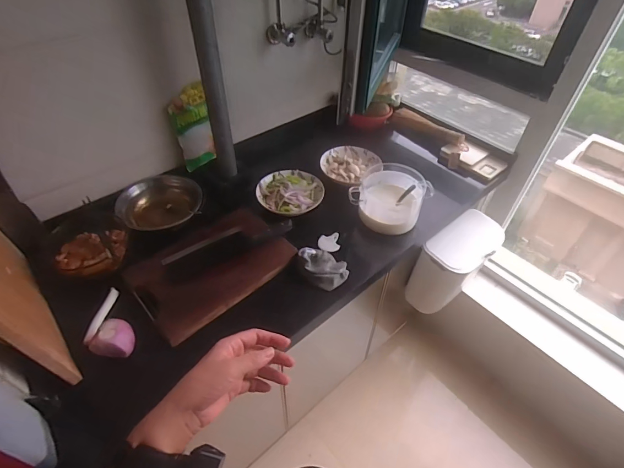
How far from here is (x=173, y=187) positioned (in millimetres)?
959

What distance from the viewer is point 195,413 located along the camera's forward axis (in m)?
0.381

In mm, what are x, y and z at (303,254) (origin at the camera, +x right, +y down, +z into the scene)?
(-18, 45, 813)

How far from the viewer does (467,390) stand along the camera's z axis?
159.1 centimetres

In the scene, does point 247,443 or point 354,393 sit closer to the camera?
point 247,443

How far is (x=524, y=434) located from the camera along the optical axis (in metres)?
1.501

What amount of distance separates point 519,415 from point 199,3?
1777mm

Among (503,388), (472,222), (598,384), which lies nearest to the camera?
(472,222)

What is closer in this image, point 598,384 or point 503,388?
point 598,384

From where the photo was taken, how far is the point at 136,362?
0.739m

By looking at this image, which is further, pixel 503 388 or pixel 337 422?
pixel 503 388

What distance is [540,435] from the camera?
1458 mm

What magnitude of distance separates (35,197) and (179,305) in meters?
0.450

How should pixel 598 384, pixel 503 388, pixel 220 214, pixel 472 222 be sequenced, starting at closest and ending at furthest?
pixel 220 214
pixel 472 222
pixel 598 384
pixel 503 388

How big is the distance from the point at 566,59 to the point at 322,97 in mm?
668

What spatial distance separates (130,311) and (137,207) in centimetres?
29.8

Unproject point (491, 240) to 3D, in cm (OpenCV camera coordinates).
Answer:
(51.7, 1.8, 104.7)

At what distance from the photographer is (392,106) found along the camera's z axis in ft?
4.193

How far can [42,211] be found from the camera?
2.832 feet

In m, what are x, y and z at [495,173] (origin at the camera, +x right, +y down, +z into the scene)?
(0.553, -0.185, 1.089)

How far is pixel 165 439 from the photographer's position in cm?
36.6

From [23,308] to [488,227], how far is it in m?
1.080

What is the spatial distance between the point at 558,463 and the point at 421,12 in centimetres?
173.9
